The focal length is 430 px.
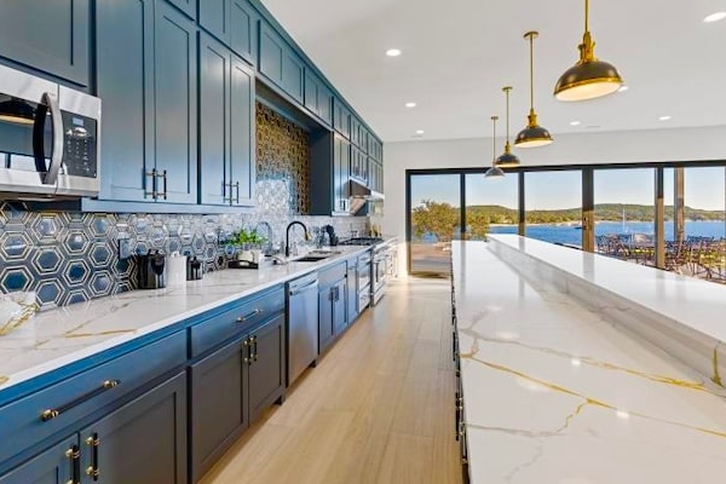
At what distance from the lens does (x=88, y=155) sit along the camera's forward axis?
1.60 meters

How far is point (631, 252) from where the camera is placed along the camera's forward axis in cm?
792

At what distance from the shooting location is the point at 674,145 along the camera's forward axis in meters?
7.58

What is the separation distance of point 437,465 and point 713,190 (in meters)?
8.12

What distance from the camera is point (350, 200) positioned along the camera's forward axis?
6.05 m

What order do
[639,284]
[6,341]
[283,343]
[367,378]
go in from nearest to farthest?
[6,341]
[639,284]
[283,343]
[367,378]

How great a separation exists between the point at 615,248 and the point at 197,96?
7.90 meters

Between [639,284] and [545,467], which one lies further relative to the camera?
[639,284]

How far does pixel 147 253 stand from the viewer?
2.43 m

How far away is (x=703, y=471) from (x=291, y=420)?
240cm

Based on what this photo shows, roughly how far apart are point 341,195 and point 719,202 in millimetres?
6766

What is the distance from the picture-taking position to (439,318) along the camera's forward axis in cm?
532

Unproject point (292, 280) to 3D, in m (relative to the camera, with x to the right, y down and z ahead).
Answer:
(-0.49, 0.26, 2.95)

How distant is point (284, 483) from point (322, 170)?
3.69 metres

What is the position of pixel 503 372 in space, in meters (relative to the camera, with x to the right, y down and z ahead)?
(0.36, 0.33, 1.10)

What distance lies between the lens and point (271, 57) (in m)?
3.34

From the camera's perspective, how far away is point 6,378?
107cm

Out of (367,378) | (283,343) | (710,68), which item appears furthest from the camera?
(710,68)

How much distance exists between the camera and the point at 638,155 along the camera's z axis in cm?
768

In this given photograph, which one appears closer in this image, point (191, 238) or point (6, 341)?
point (6, 341)

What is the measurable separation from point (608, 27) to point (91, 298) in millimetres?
4095

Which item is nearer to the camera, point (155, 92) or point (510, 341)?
point (510, 341)

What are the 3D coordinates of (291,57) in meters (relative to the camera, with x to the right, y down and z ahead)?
(-0.62, -1.59, 3.74)
